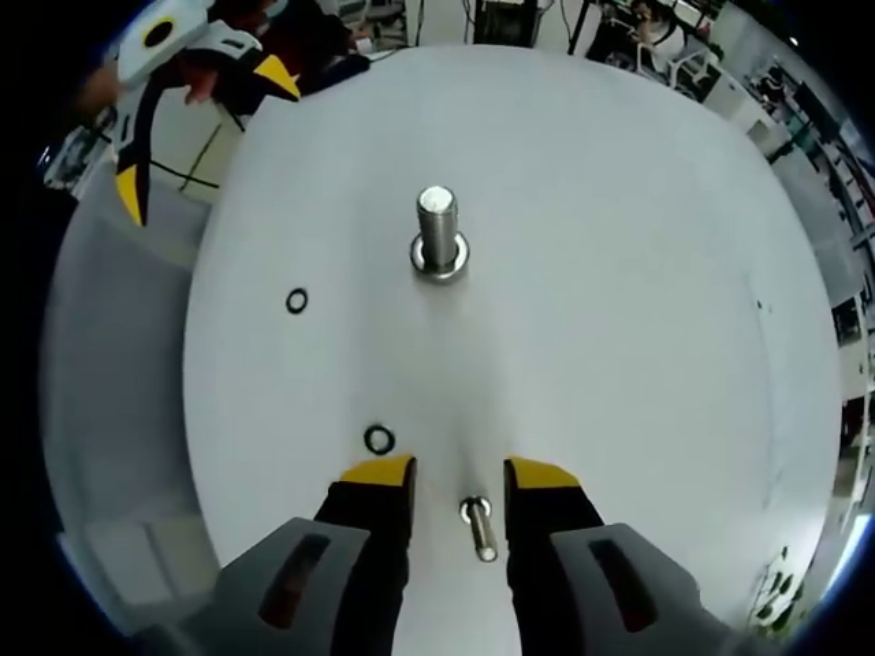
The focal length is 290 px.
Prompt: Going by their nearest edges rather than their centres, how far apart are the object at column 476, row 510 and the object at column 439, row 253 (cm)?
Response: 13

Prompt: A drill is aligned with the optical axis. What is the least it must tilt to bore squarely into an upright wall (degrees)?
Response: 75

